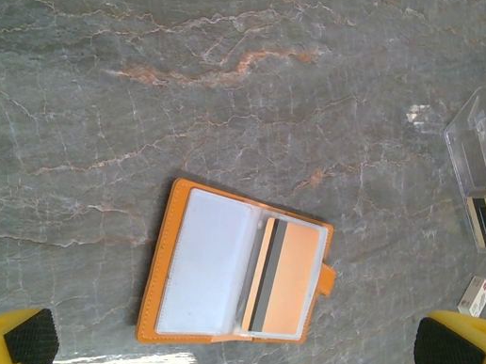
> Depth to the card holder at [235, 263], please. Answer in cm. A rough figure will do.
about 26 cm
> Can you confirm the jaws are lined up with the card holder at [235, 263] to within 5 cm? Yes or no?
no
